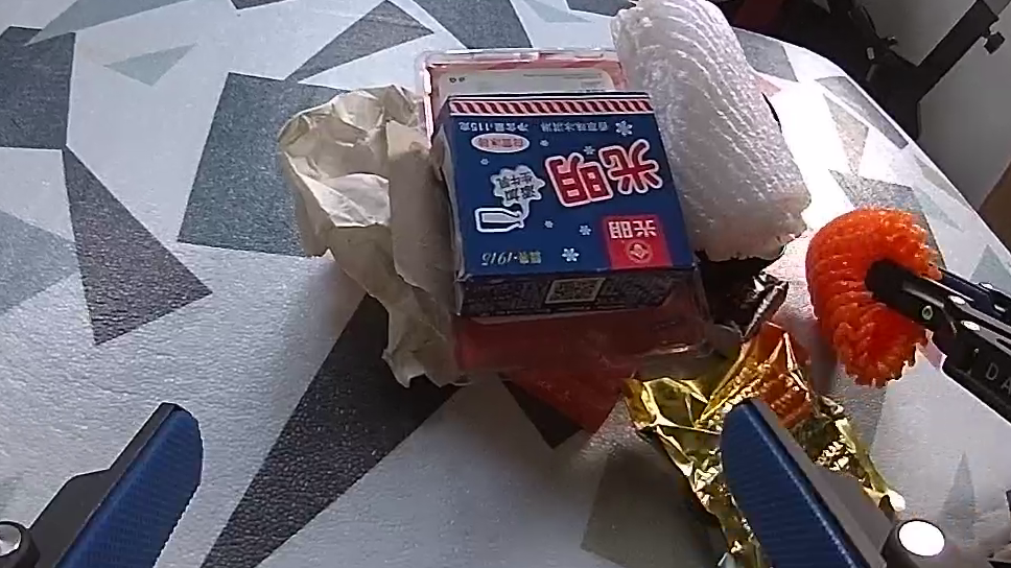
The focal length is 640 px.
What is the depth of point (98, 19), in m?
0.391
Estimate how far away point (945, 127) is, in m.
1.221
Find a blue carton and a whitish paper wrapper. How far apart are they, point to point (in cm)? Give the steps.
Blue carton: pixel (562, 188), depth ≈ 22.8 cm
Whitish paper wrapper: pixel (358, 155), depth ≈ 24.6 cm
Offset in the image plane ≈ 7.7 cm
Depth offset = 24.6 - 22.8 = 1.8 cm
Total distance = sqrt(offset in the image plane^2 + depth offset^2) = sqrt(7.7^2 + 1.8^2) = 7.9 cm
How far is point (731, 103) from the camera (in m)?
0.236
